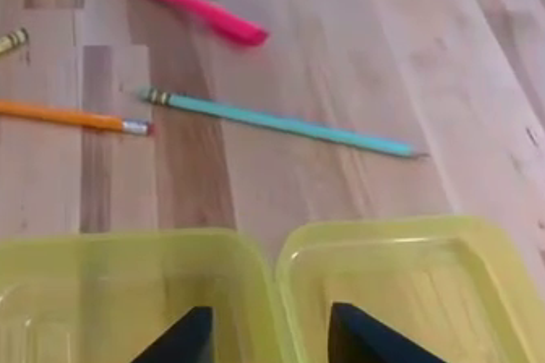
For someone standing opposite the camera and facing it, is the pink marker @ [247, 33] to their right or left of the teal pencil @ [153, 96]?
left

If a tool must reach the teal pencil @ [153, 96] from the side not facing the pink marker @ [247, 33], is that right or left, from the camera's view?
left

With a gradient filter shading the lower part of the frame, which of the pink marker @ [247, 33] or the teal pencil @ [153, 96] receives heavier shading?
the teal pencil

